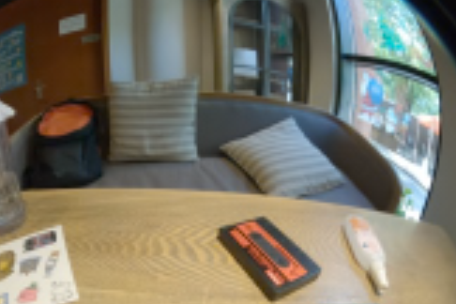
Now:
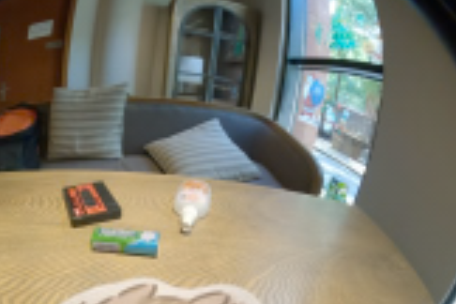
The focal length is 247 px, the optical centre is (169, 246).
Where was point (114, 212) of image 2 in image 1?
[314, 276]
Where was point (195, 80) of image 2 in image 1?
[251, 73]
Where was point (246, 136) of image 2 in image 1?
[322, 137]
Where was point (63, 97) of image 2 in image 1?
[123, 91]
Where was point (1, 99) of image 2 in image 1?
[38, 97]
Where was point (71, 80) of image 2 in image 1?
[115, 74]
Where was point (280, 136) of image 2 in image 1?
[354, 139]
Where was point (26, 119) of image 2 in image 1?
[81, 117]
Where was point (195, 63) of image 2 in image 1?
[249, 55]
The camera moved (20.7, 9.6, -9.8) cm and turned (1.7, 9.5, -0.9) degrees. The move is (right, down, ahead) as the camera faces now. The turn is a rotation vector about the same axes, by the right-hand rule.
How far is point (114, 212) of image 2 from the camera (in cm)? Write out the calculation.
Match in image 1: (314, 276)
Lens distortion: too large to triangulate
Depth: about 36.8 cm
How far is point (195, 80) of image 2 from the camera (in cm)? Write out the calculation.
Match in image 1: (251, 73)
Lens distortion: too large to triangulate
Depth: about 192.1 cm
